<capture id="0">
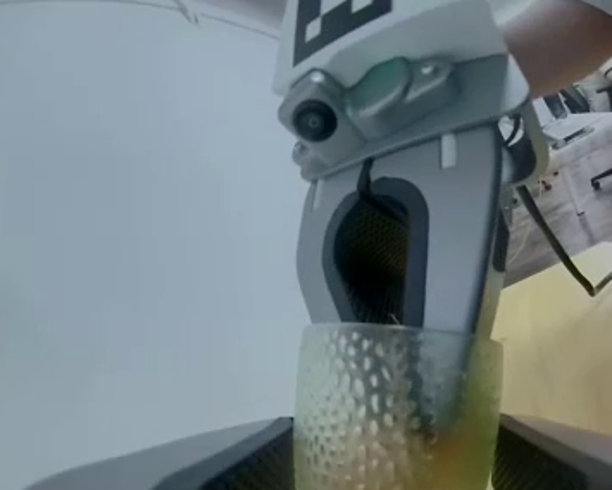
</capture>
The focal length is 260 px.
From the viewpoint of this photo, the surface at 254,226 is 26 inches away.
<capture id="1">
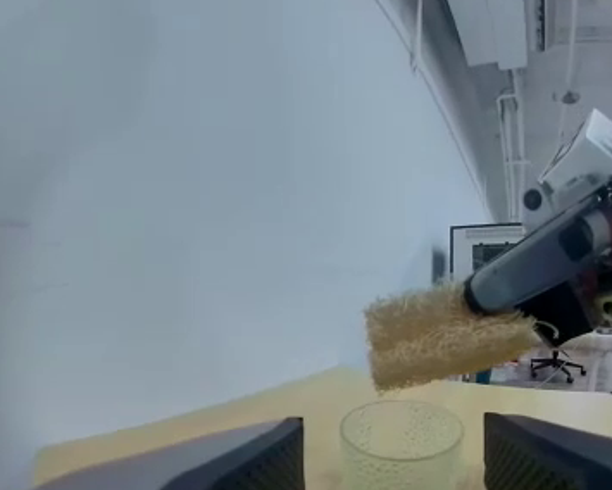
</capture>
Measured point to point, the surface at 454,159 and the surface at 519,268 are 76 inches apart.
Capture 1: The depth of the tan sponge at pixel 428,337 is 5 inches.
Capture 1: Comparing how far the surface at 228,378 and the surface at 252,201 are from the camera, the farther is the surface at 252,201.
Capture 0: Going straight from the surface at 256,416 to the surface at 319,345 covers 17 inches.
